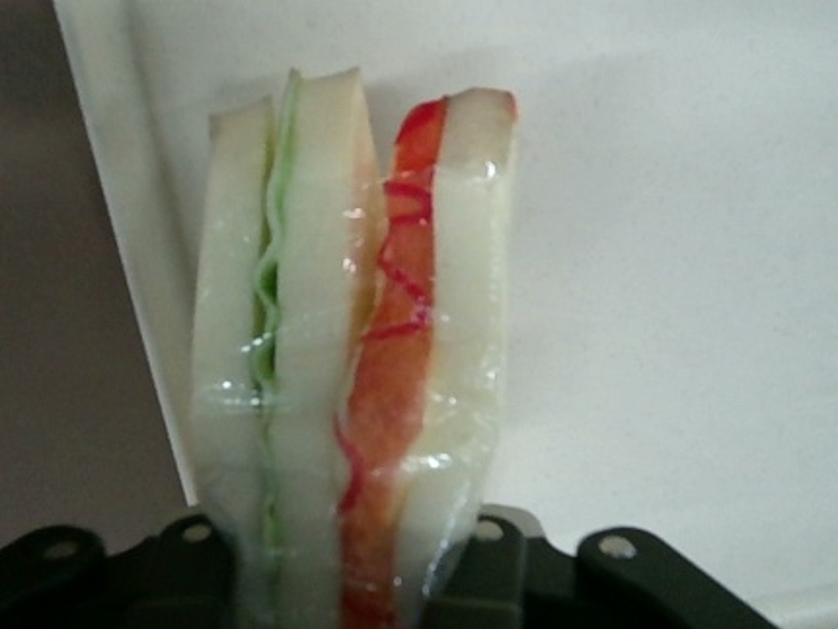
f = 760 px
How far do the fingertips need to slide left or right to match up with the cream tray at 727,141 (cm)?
About 8.8 centimetres to the right, I think.
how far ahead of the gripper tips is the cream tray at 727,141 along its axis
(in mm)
Close to 33 millimetres.
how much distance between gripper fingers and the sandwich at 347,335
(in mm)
The gap is 65 millimetres.
